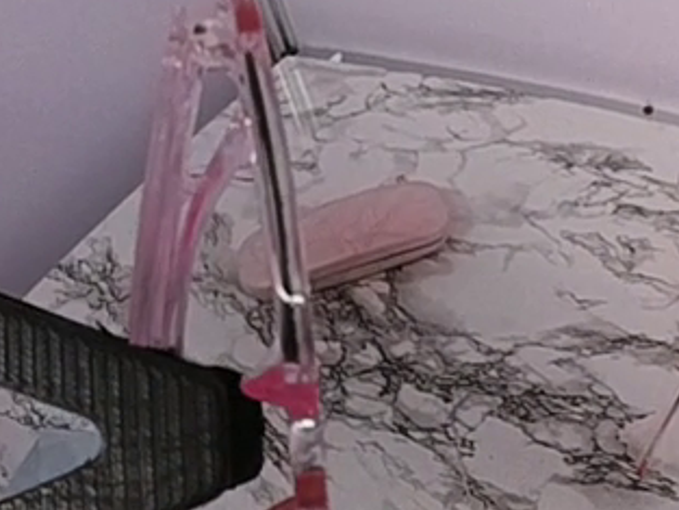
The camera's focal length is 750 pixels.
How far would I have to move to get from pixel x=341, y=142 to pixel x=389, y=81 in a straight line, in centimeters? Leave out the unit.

10.1

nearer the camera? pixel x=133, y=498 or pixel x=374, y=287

pixel x=133, y=498

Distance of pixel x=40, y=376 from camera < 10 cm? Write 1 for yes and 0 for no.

1

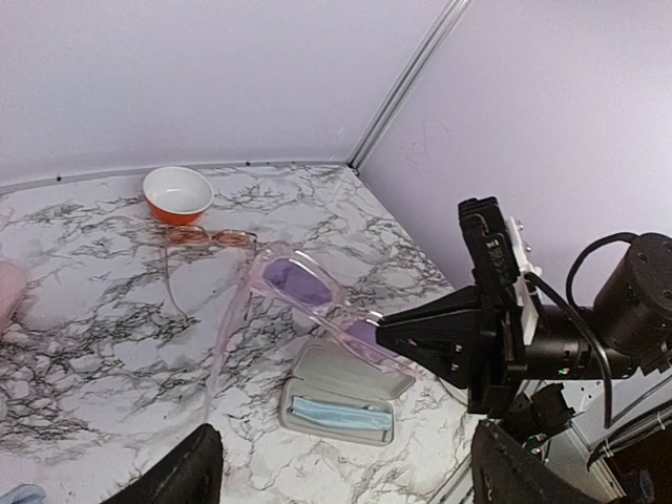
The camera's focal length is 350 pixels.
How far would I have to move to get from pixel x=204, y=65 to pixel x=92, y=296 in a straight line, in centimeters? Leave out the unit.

41.8

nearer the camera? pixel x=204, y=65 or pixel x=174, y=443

pixel x=174, y=443

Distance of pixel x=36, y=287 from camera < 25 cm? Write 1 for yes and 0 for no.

0

